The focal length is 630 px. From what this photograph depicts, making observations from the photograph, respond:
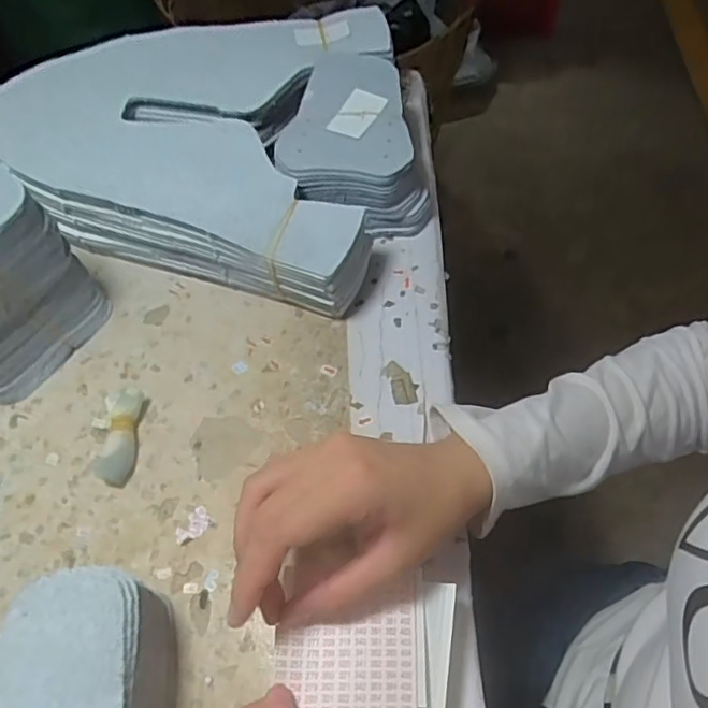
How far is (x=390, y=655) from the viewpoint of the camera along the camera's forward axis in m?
0.282

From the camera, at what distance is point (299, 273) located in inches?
15.71

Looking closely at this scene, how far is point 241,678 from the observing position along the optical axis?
315 mm

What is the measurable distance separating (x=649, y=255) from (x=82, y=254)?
1.455 metres

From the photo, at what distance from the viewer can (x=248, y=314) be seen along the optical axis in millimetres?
442

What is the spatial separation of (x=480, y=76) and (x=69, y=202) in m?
1.703

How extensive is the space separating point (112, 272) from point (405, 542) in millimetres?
307

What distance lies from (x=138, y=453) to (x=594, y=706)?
31.0 cm

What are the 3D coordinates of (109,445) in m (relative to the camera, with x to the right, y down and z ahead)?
(-0.140, 0.056, 0.383)

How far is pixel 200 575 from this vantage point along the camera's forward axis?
34.7 centimetres

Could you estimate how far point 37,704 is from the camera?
262 mm

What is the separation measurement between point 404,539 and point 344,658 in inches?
2.45

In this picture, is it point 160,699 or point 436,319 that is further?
point 436,319

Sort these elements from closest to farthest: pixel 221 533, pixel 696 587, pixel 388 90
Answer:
pixel 696 587 < pixel 221 533 < pixel 388 90

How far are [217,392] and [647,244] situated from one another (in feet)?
4.830

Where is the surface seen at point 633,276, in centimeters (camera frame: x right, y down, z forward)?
(70.5, -18.9, 154.4)

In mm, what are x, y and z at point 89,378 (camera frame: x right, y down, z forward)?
(-166, 19, 426)

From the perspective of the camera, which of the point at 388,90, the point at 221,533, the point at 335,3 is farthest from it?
the point at 335,3

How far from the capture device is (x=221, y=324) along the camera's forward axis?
1.437 feet

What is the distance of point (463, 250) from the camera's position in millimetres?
1565

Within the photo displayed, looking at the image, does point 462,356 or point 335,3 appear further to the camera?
point 335,3

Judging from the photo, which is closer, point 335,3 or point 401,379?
point 401,379

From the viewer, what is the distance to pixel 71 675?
26.8cm
